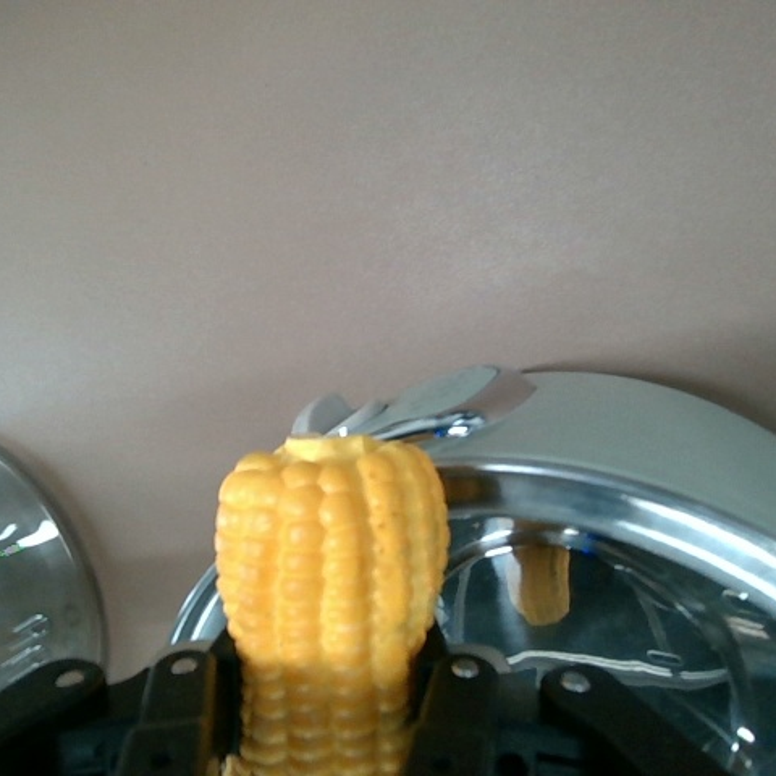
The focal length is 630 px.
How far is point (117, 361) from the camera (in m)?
0.364
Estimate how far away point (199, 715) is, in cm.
9.9
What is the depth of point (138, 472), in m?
0.374
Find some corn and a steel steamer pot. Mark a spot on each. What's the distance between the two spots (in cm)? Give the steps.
Corn: at (333, 532), depth ≈ 12.4 cm
Steel steamer pot: at (734, 582), depth ≈ 13.8 cm
Offset in the image plane ≈ 8.9 cm
Depth offset = 13.8 - 12.4 = 1.4 cm
Total distance = √(offset in the image plane² + depth offset²) = √(8.9² + 1.4²) = 9.0 cm
